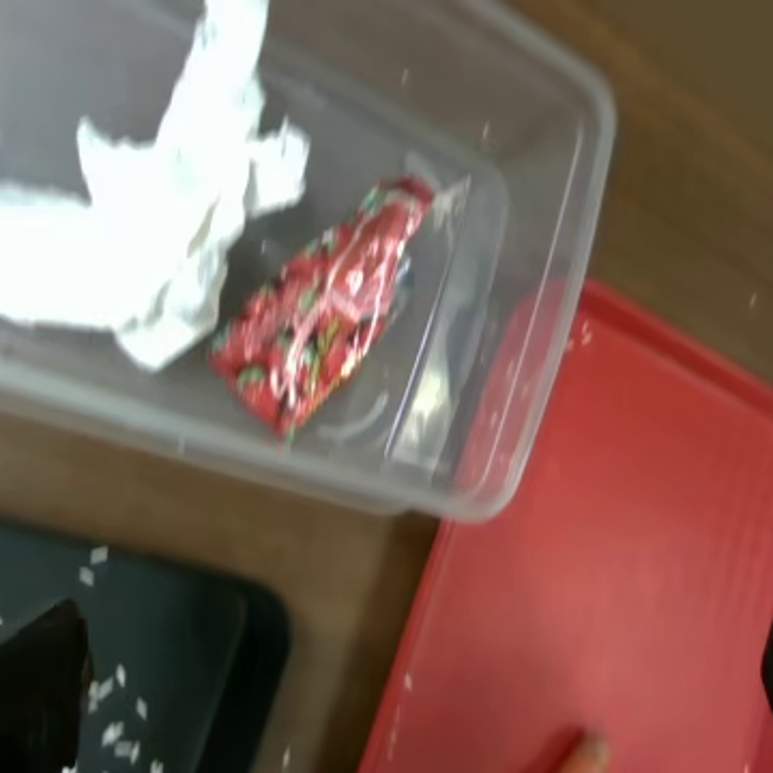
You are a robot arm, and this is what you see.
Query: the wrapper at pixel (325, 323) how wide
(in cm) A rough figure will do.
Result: ~5 cm.
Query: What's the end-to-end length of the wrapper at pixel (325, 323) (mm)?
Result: ~128 mm.
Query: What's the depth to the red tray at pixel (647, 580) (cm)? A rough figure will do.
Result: ~42 cm.
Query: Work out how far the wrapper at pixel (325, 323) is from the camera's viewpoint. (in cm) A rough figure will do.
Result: ~32 cm.
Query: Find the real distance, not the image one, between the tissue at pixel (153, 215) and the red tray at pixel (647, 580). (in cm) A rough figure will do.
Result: ~33 cm.
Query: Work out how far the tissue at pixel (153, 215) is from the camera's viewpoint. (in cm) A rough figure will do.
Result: ~25 cm.
